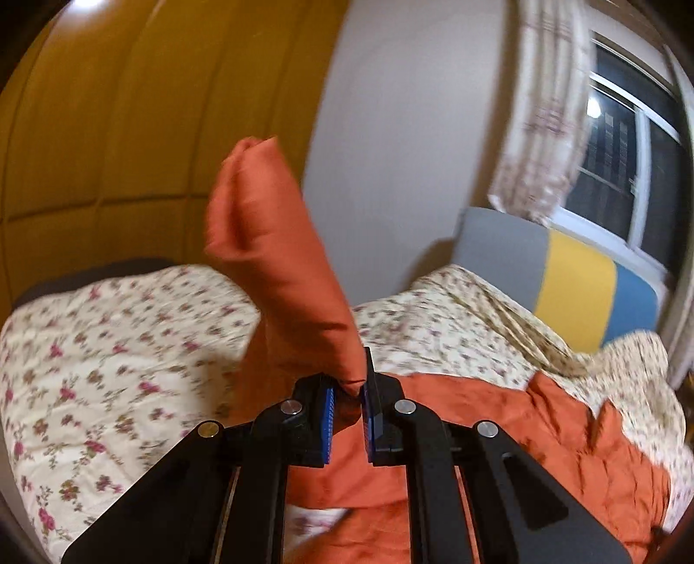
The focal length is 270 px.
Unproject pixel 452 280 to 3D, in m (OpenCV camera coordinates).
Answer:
(0.394, -0.039, 0.950)

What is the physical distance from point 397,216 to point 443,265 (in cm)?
35.6

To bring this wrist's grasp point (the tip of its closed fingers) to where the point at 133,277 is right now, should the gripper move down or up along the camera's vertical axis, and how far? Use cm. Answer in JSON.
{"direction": "up", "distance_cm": 6.7}

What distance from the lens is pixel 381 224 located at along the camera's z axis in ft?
4.70

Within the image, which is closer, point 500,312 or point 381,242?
point 500,312

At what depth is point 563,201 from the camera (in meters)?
1.06

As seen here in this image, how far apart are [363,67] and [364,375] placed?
1799mm

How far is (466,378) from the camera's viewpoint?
0.36 m

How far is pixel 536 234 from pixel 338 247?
1092 millimetres

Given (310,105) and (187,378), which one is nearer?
(187,378)

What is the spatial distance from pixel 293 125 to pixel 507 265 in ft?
4.28

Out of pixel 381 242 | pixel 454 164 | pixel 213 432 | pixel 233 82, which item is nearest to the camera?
pixel 213 432

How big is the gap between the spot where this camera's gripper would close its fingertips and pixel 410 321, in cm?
54.4

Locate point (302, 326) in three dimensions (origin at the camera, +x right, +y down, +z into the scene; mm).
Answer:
(-15, 12, 89)

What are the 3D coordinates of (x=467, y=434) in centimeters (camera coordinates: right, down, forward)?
(3.6, 4.3, 6.5)

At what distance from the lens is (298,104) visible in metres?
1.24

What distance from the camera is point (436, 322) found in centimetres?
66.7

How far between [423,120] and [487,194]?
54.5cm

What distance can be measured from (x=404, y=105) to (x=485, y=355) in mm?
1327

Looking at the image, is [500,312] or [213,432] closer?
[213,432]

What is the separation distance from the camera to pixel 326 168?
1502mm

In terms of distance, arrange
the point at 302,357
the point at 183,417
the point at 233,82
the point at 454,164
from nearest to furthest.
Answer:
the point at 302,357 < the point at 183,417 < the point at 233,82 < the point at 454,164

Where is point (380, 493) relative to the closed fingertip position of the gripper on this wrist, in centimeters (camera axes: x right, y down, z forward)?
(2.9, 13.9, 4.9)

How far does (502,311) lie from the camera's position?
864mm

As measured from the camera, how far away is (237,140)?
1.03 metres

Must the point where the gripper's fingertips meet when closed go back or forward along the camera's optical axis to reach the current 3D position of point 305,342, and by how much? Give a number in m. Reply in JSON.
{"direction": "back", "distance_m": 0.037}

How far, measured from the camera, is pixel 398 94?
3.902ft
